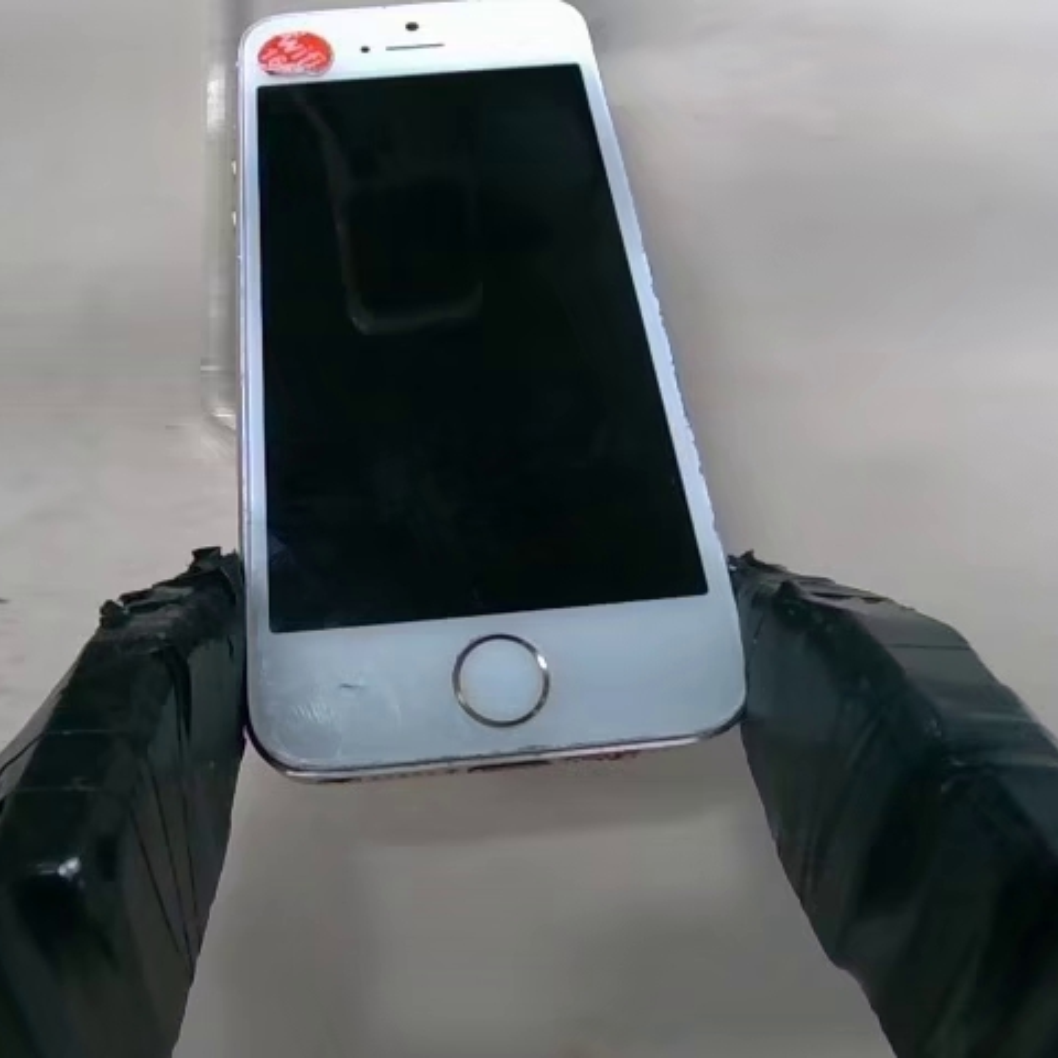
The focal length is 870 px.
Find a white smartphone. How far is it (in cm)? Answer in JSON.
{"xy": [488, 578], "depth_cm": 9.7}
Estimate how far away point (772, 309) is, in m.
0.139
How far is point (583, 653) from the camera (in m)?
0.093
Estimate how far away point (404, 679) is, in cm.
9.3
